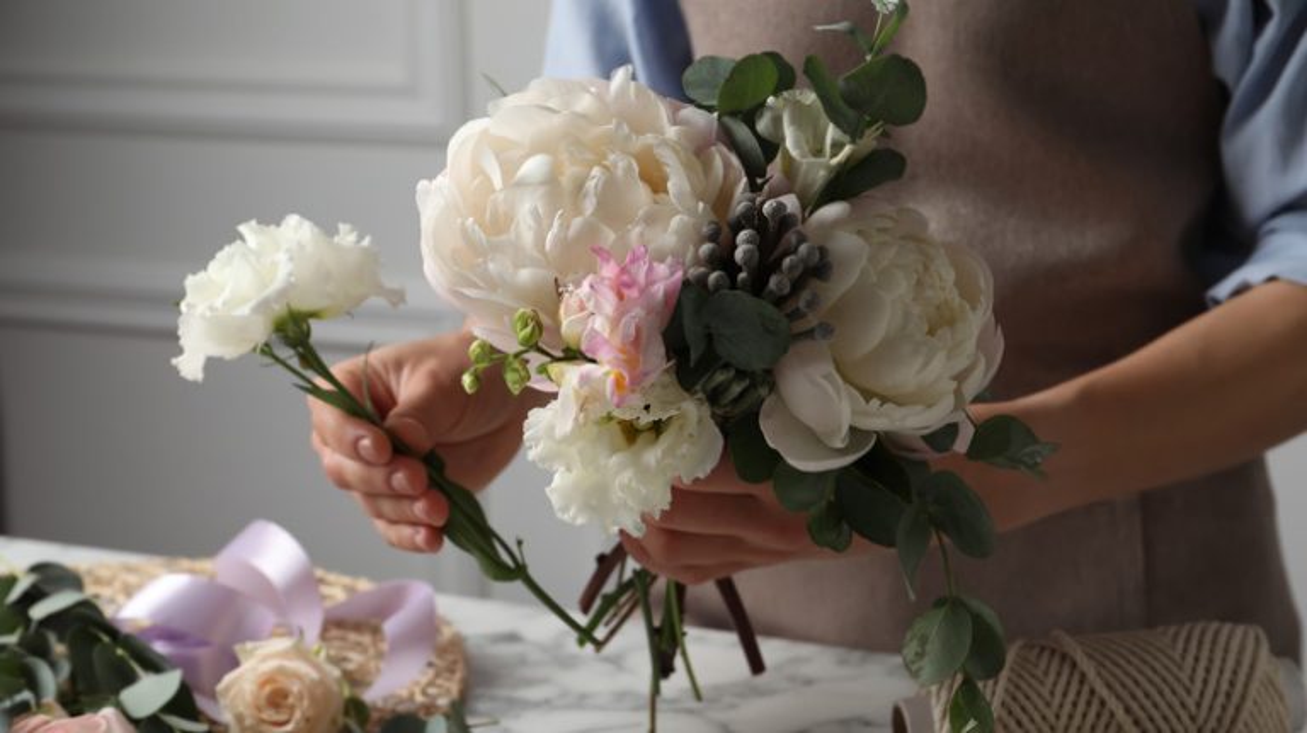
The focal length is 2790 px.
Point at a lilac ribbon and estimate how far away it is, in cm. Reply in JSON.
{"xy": [266, 607], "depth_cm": 117.5}
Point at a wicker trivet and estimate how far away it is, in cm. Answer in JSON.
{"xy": [334, 633], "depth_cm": 120.1}
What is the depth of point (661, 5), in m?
1.214
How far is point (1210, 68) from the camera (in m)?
1.168
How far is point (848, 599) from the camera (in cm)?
121.0
